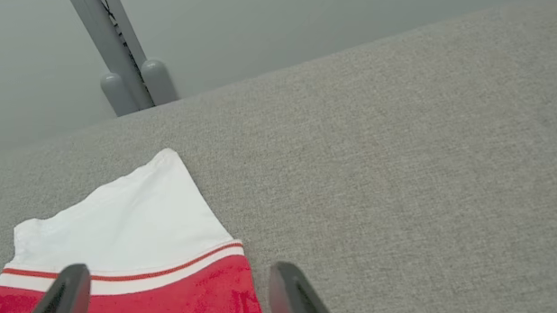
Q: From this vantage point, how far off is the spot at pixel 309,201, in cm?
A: about 27.3 centimeters
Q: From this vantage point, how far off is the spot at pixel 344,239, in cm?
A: about 25.0 centimeters
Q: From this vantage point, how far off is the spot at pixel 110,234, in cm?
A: about 27.5 centimeters
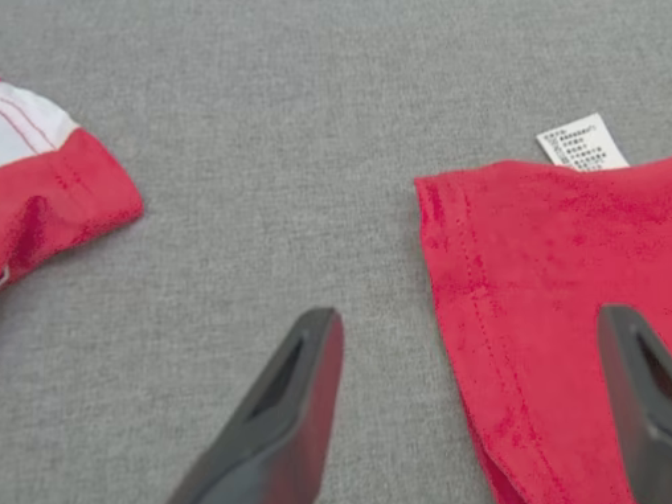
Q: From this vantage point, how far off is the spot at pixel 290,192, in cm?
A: about 22.2 centimeters
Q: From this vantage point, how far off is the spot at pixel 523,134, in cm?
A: about 22.7 centimeters
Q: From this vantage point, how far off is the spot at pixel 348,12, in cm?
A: about 28.3 centimeters
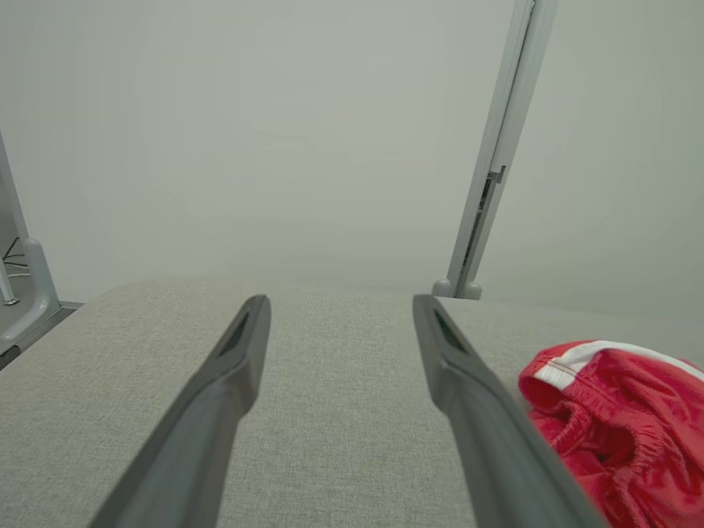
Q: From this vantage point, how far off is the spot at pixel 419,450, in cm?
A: about 25.1 centimeters
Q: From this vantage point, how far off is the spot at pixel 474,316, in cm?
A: about 44.1 centimeters
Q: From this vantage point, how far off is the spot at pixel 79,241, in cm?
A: about 79.1 centimeters
